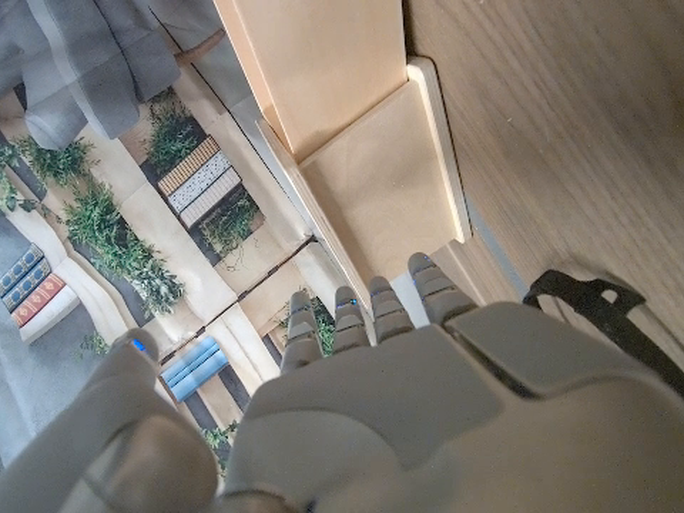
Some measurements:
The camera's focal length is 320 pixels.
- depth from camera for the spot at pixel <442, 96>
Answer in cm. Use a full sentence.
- The spot at pixel <442, 96> lies at roughly 23.0 centimeters from the camera.
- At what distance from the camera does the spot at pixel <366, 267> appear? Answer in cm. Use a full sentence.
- The depth of the spot at pixel <366, 267> is 28.9 centimeters.
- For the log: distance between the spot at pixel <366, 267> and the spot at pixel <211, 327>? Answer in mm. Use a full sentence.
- The 3D distance between the spot at pixel <366, 267> and the spot at pixel <211, 327> comes to 416 millimeters.
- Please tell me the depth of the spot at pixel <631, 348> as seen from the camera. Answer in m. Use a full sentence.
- Seen from the camera, the spot at pixel <631, 348> lies at a depth of 0.171 meters.
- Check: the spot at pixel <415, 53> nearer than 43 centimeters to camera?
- Yes.
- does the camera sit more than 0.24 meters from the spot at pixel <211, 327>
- Yes.
